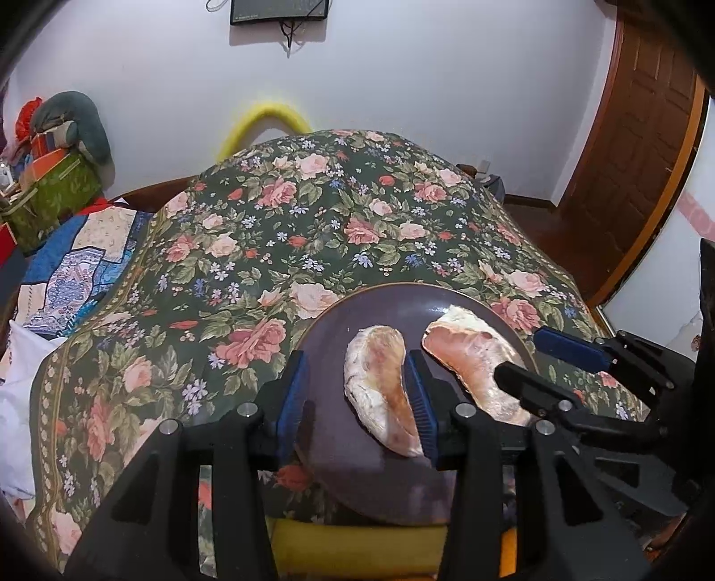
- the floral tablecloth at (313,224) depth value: 0.362 meters
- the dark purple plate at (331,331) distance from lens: 0.211 meters
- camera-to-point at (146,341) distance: 0.187 meters
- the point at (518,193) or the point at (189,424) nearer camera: the point at (189,424)
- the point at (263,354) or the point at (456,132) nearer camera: the point at (263,354)
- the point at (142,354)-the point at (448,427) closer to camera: the point at (448,427)
